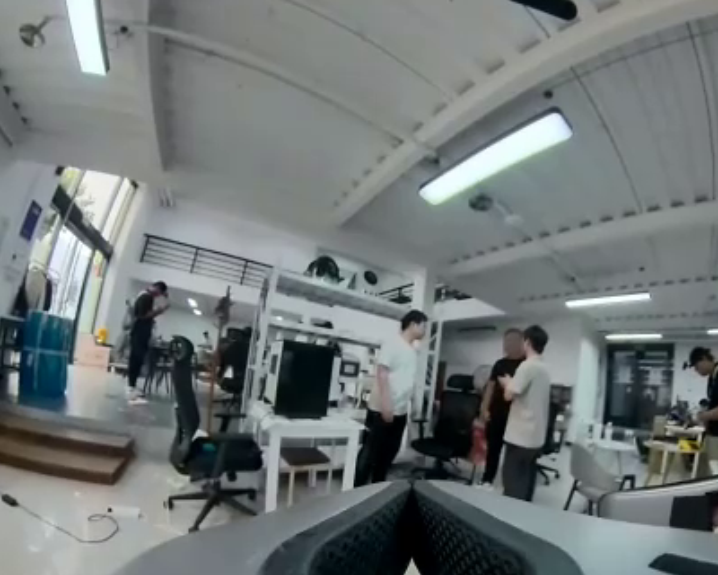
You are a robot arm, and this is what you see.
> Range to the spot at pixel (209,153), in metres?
approx. 2.51 m
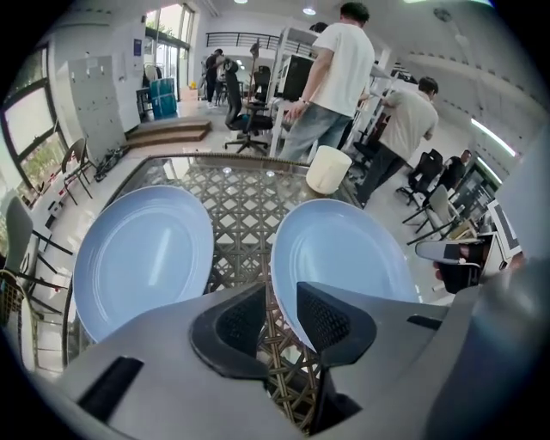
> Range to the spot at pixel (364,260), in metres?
approx. 0.20 m
